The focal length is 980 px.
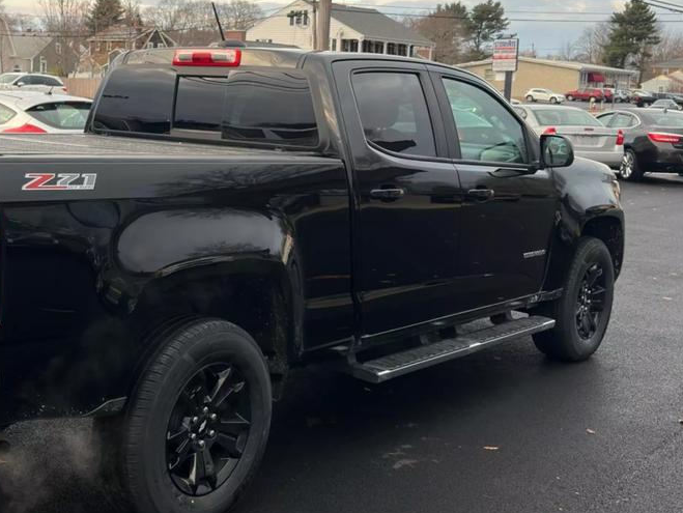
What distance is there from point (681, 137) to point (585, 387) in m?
16.3

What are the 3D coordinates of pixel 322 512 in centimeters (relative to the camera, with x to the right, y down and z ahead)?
(-9, 109, 428)

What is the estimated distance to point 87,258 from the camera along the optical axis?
3.35 m

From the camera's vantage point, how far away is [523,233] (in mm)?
6048

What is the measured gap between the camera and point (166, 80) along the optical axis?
5197 mm

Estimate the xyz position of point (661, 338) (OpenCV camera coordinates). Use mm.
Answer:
(2395, 610, 7987)

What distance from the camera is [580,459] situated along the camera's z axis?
5.18 meters

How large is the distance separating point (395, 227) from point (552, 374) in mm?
2300

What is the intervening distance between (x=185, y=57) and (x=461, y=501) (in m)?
2.58

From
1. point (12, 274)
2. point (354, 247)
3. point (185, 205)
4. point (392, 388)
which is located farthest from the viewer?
point (392, 388)

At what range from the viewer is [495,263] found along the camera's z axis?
5808 millimetres

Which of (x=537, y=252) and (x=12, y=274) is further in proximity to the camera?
(x=537, y=252)

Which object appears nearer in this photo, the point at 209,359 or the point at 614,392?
the point at 209,359

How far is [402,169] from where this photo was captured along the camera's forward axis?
4.93 meters

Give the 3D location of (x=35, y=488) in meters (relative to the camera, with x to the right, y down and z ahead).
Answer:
(-1.34, 1.02, 4.22)

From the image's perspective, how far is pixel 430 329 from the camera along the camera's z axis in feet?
17.5

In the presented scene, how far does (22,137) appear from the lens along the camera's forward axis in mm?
4608

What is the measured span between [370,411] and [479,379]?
107 cm

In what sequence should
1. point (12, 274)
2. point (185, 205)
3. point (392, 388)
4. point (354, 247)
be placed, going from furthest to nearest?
1. point (392, 388)
2. point (354, 247)
3. point (185, 205)
4. point (12, 274)

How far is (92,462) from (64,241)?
5.29 feet

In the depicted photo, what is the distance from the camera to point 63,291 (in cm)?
328

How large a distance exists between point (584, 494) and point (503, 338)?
1179mm

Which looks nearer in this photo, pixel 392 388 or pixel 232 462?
pixel 232 462
